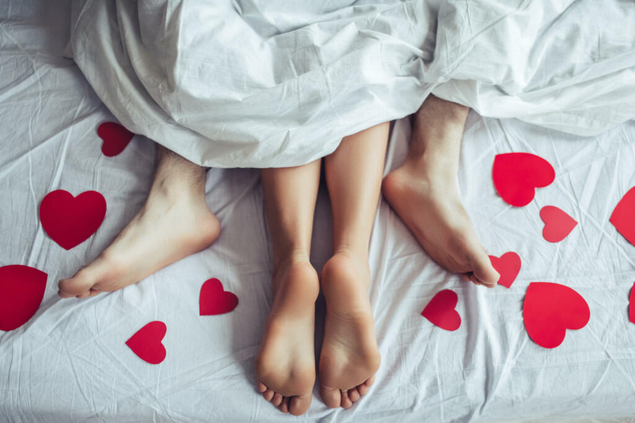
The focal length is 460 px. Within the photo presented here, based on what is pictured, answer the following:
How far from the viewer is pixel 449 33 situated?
858mm

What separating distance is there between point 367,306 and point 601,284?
44 centimetres

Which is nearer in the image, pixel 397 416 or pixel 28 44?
pixel 397 416

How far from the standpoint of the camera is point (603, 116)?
3.12ft

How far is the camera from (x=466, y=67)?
0.87 metres

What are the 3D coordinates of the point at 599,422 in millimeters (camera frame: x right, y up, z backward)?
(573, -429, -929)

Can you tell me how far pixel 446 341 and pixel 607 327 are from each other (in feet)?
0.93

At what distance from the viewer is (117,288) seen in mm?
813

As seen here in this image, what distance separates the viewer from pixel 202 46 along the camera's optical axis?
802 millimetres

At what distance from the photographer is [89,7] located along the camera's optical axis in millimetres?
957

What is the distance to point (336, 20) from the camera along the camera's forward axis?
87 centimetres

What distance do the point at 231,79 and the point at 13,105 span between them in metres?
0.52

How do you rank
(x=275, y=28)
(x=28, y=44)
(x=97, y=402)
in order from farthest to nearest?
(x=28, y=44) → (x=275, y=28) → (x=97, y=402)

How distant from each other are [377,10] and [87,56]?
1.96ft

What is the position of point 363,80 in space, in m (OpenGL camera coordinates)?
(0.08, 0.24, -0.83)

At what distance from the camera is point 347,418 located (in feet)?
2.45

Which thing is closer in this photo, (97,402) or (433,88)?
(97,402)

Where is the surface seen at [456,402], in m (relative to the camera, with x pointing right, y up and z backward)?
(0.23, -0.32, -0.76)

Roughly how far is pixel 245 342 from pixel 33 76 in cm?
76

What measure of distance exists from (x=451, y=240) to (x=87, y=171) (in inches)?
28.5

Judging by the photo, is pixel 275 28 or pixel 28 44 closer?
pixel 275 28

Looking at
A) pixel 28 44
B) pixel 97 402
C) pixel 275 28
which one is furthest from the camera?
pixel 28 44

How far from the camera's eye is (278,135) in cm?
82
